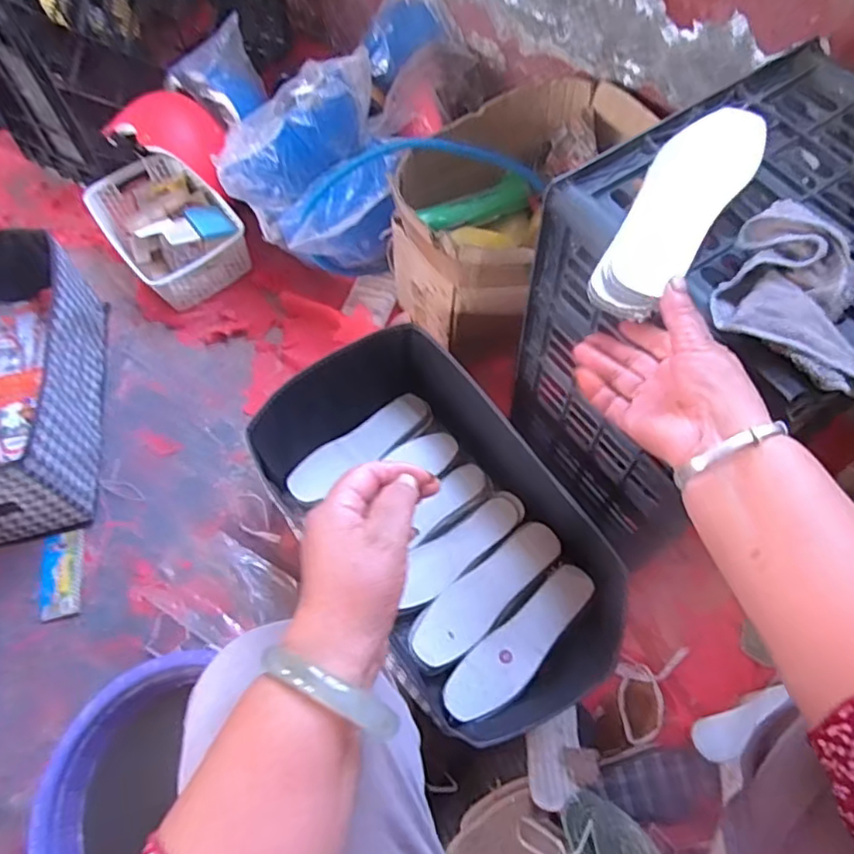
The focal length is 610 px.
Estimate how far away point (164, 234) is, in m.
1.077
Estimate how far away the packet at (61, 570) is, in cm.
87.0
